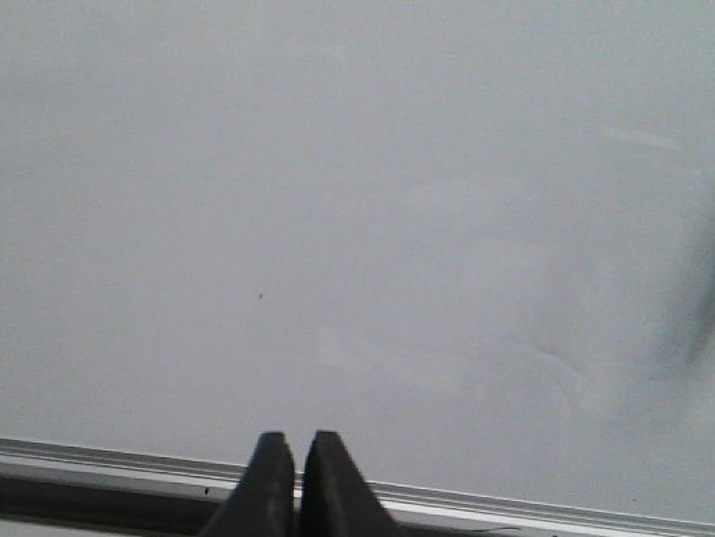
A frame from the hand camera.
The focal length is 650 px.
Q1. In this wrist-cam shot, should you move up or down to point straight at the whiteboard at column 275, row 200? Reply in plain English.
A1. It has to go up to point at the whiteboard at column 275, row 200.

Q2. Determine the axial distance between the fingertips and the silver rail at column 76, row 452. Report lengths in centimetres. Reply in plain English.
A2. It's 16.2 cm.

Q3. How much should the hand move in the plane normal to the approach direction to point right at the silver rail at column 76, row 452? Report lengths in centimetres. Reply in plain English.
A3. To line the gripper up with the silver rail at column 76, row 452 in its own frame, it should move 10.1 cm to the left and 10.3 cm down.

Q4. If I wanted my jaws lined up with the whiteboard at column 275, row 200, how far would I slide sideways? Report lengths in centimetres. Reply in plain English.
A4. Roughly 0.8 cm to the left for the whiteboard at column 275, row 200.

